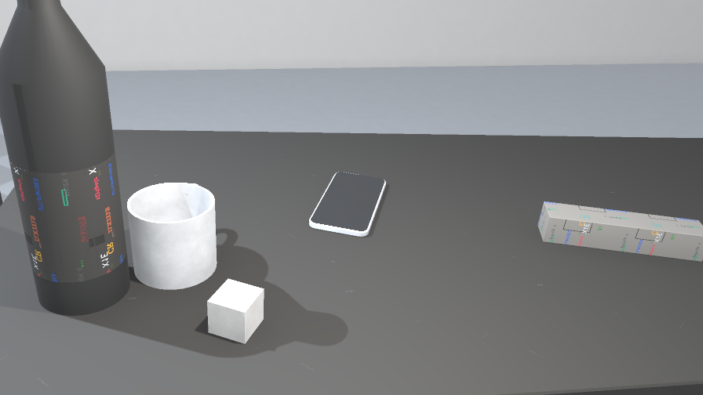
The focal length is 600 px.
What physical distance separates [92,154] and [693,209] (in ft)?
2.731

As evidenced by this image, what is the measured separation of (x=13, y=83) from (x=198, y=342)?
27.4cm

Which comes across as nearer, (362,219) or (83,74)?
(83,74)

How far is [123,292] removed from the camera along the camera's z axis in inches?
23.96

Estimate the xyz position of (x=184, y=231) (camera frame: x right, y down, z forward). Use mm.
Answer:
(-168, 34, 600)

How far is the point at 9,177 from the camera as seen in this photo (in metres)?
2.370

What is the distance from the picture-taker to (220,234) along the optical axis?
728 mm

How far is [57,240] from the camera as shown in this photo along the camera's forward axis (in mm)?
538

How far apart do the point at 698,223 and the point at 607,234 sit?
0.126m

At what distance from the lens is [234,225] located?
75.0 centimetres

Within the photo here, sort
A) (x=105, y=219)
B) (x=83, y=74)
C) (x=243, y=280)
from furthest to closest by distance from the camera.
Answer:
(x=243, y=280) → (x=105, y=219) → (x=83, y=74)

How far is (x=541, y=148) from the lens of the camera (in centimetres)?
106.1

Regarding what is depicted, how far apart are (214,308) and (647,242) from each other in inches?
21.53

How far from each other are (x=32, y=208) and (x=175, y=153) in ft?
1.324

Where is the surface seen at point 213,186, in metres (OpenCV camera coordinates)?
(-0.193, -0.015, 0.835)

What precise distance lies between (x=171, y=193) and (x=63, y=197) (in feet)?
0.509

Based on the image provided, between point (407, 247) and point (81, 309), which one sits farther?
point (407, 247)

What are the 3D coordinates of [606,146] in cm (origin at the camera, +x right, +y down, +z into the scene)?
(46.8, -9.3, 109.4)

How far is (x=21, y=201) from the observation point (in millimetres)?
530

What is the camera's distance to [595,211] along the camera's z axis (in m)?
0.779

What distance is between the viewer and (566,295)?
26.62 inches

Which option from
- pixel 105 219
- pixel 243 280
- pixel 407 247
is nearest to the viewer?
pixel 105 219

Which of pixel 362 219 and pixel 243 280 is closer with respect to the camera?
pixel 243 280
